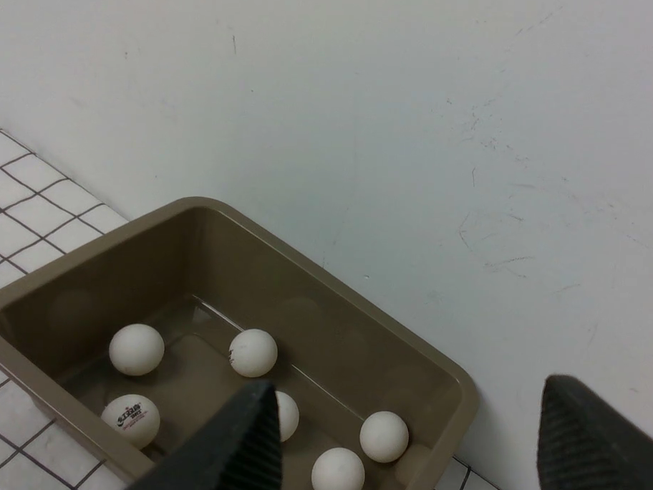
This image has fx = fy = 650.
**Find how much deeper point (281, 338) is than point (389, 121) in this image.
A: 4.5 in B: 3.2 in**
A: 4.5 in

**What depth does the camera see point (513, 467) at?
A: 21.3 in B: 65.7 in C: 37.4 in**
A: 21.3 in

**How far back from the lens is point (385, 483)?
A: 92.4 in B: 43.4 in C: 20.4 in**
C: 20.4 in

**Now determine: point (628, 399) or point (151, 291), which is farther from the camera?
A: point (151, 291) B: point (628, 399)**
A: point (151, 291)

